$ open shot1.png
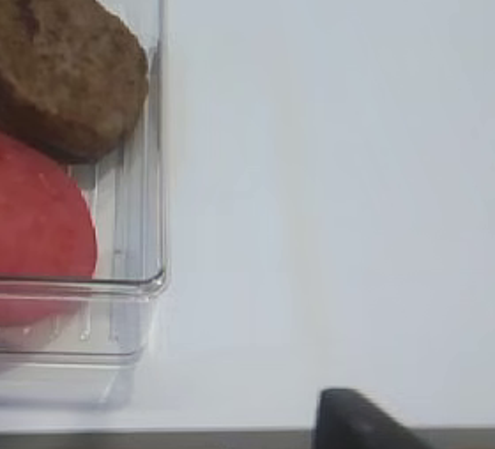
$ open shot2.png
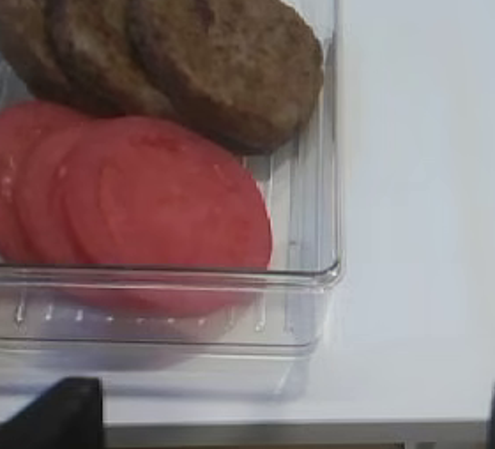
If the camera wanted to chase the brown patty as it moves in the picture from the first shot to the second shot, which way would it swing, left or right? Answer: Right
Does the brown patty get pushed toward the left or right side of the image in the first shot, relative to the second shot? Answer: Left
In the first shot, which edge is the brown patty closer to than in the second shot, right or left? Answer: Left
